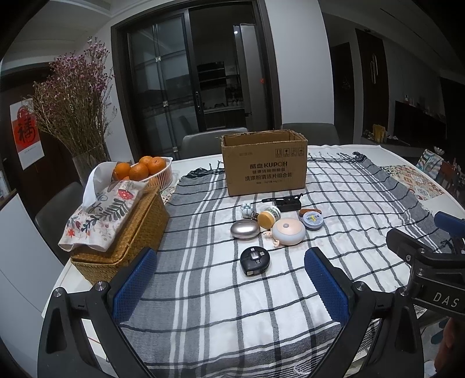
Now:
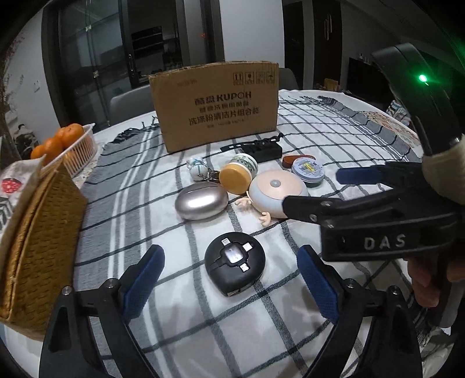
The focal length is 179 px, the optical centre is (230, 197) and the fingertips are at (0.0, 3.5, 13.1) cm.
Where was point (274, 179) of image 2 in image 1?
[285, 223]
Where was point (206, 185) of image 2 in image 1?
[249, 221]
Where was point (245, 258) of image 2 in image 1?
[259, 258]
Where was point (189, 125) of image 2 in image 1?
[244, 180]
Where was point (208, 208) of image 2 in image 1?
[247, 233]
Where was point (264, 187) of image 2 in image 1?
[279, 227]
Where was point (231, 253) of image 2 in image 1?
[253, 254]
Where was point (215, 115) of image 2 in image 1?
[262, 176]
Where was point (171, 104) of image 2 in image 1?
[234, 166]
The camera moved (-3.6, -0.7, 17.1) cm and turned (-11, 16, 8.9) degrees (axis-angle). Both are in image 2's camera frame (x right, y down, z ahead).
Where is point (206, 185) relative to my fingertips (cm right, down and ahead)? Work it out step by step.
Same point in image 1: (249, 221)
Lens distortion: small
Without the rotation = (249, 221) rotated by (11, -16, -8.9) degrees = (200, 187)
Parallax in x = 200 − 206 = -6 px, too small to triangulate
Depth by eye ≈ 20.7 cm
Right of the camera = (x − centre x) × depth ÷ focal length = (206 − 230) × 20.7 ÷ 179 = -2.8 cm
Down from the camera = (y − centre y) × depth ÷ focal length = (185 − 197) × 20.7 ÷ 179 = -1.4 cm
Offset = (right, down, depth) − fingertips = (-2.8, -1.4, 20.7) − (0.0, 3.5, 13.1) = (-2.8, -4.9, 7.6) cm
Would closing now pinch that exact spot? no
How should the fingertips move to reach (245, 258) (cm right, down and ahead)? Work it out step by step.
Same point in image 1: (259, 258)
Lens distortion: small
Without the rotation = (259, 258) rotated by (11, -16, -8.9) degrees = (215, 220)
Parallax in y = 220 − 258 = -38 px
Pixels from centre = 220 − 197 = 23 px
Depth = (focal length × move down − pixels from centre × move ahead) ÷ parallax = (179 × (-0.7) − 23 × 17.1) ÷ (-38) = (-125.3 − 393.3) ÷ (-38) = -518.6 ÷ (-38) = 13.6 cm
Right of the camera ≈ 1.2 cm
Down from the camera ≈ 4.8 cm
Offset = (right, down, depth) − fingertips = (1.2, 4.8, 13.6) − (0.0, 3.5, 13.1) = (1.2, 1.3, 0.5) cm
Would closing now pinch that exact spot? maybe
